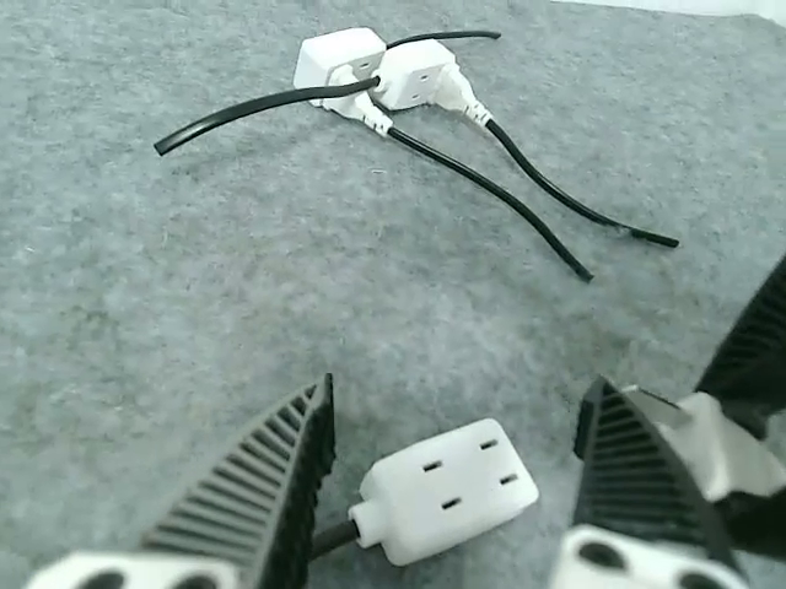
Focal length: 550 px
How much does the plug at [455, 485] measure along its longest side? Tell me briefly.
Maybe 0.056 m.
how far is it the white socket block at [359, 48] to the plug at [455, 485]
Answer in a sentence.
That's roughly 0.230 m.
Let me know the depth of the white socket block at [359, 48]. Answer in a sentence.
It's roughly 0.295 m from the lens.
